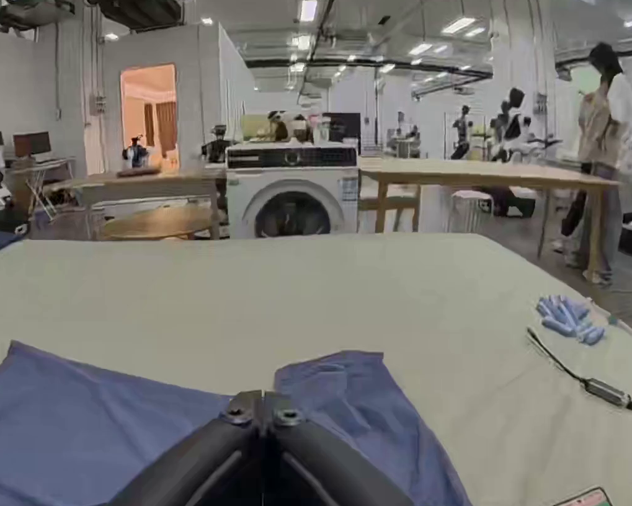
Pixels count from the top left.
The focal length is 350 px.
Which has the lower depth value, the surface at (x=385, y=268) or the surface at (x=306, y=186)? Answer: The surface at (x=385, y=268).
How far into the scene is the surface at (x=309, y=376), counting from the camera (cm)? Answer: 43.1 centimeters.
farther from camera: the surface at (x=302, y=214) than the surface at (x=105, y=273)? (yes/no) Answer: Yes.
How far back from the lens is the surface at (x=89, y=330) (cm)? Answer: 53.1 centimeters.
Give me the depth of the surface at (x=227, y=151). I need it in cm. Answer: 145.7 centimeters.
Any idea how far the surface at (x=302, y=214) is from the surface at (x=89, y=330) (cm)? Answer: 117.6 centimeters.
